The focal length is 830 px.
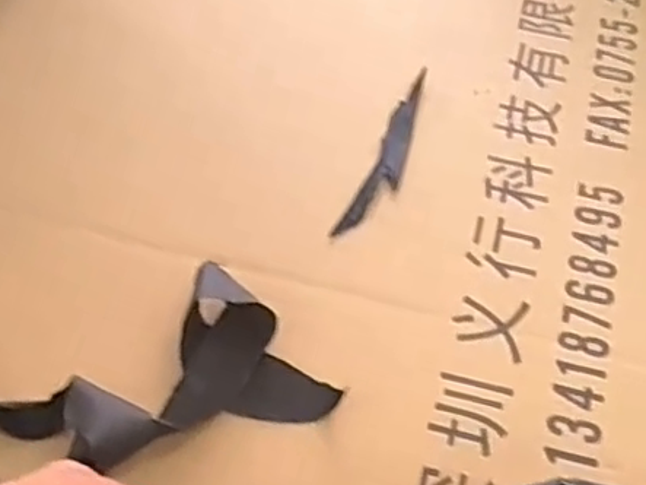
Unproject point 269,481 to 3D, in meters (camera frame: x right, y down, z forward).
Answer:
(-0.018, 0.080, 0.281)

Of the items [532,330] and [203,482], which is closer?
[203,482]

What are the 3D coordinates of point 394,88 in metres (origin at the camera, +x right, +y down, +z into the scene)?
(0.034, -0.073, 0.394)

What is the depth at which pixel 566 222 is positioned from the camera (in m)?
0.349

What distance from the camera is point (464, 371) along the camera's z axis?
0.308 m

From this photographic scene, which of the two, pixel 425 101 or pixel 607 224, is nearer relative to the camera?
pixel 607 224

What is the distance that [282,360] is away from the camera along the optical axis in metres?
0.305

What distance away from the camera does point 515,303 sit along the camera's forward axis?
32.5 centimetres

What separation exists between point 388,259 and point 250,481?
106mm

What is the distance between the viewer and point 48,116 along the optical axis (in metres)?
0.396

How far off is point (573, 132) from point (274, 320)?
171mm

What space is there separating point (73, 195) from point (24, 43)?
9.4 cm

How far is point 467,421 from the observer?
0.974 feet

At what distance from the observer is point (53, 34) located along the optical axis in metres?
0.424

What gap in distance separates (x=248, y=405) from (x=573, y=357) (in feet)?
0.404

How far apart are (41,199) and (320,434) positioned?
0.169m

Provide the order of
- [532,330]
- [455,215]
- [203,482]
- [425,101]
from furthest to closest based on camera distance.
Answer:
[425,101] > [455,215] > [532,330] > [203,482]

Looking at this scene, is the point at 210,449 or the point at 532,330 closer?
the point at 210,449

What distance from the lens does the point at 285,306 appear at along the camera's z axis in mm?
317

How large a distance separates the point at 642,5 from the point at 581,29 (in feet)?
0.142

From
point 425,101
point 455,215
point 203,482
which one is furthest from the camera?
point 425,101

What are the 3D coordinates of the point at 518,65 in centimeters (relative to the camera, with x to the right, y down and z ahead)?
(9.6, -8.7, 40.6)

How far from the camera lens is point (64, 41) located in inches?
16.67
